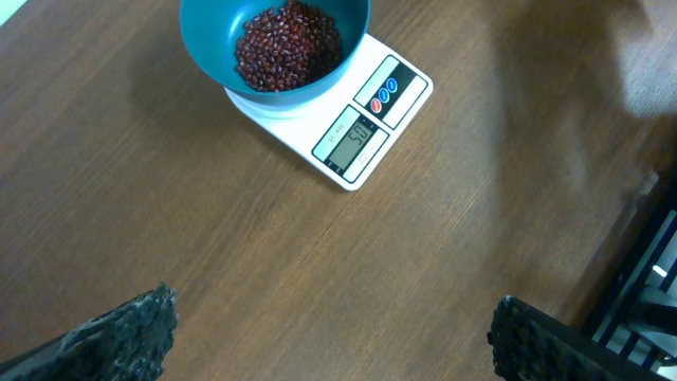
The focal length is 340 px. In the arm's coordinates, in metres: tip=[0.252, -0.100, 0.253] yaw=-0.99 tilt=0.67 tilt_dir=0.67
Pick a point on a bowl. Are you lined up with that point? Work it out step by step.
Bowl: at (213, 19)
Spot straight below the gripper: (355, 276)
Error right in the image ≈ -0.138 m
Error up in the image ≈ 0.245 m
Image right, in the arm's axes = (cos(yaw), sin(yaw)) = (cos(-0.99), sin(-0.99)) = (0.549, -0.836)
Image up, in the arm's axes = (-sin(yaw), cos(yaw)) = (0.836, 0.549)
Move = error right · image right + error up · image up = -0.138 · (0.549, -0.836) + 0.245 · (0.836, 0.549) = (0.129, 0.250) m
New position = tip + move = (0.252, -0.100) + (0.129, 0.250) = (0.381, 0.150) m
Distance to move = √(0.129² + 0.250²) = 0.281 m
Lined up (within 0.02 m)? 0.281 ≥ 0.02, so no
